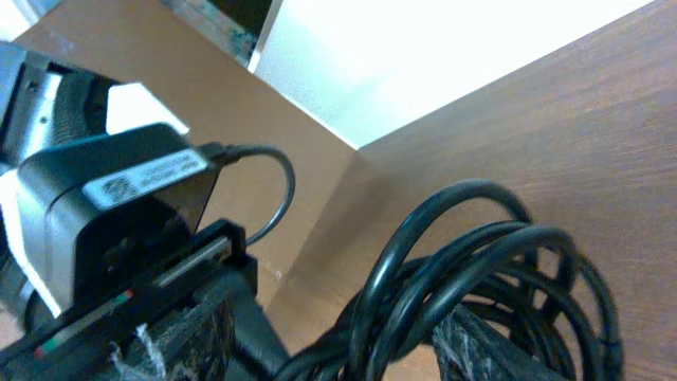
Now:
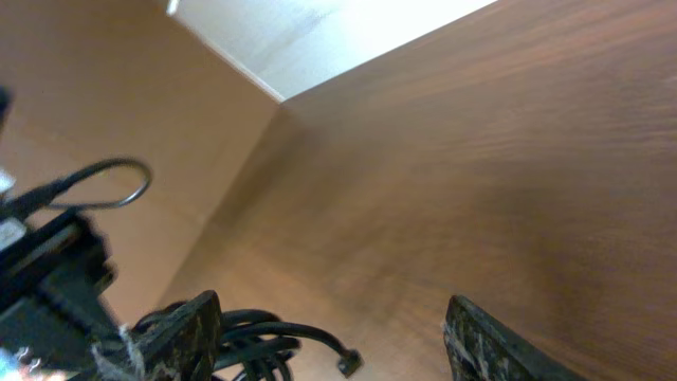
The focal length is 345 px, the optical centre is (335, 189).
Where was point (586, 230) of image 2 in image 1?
out of view
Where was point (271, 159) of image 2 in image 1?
[355, 206]
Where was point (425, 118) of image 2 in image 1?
[581, 139]
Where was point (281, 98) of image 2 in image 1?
[355, 147]
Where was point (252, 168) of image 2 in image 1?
[332, 218]
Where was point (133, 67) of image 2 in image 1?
[216, 123]
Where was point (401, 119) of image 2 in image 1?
[539, 145]
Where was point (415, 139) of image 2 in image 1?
[573, 164]
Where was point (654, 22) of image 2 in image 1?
out of view
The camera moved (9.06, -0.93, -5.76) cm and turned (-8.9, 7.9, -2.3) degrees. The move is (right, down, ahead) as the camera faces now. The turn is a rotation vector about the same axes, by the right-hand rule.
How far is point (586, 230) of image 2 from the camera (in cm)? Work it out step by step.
Match in image 1: out of view, so can't triangulate
Estimated depth ≈ 21.4 cm
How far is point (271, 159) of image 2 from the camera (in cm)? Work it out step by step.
Match in image 1: (355, 206)
Lens distortion: small
With the camera's turn undone = (355, 206) rotated by (8.9, -7.9, 2.3) degrees = (308, 152)
Disparity in x = 308 − 271 = 37 px
Pixels from centre = 308 − 335 = -27 px
Depth = (focal length × move right − pixels from centre × move ahead) ÷ disparity = (345 × 9.06 − (-27) × (-5.76)) ÷ 37 = (3125.7 − 155.52) ÷ 37 = 2970.18 ÷ 37 = 80.3 cm
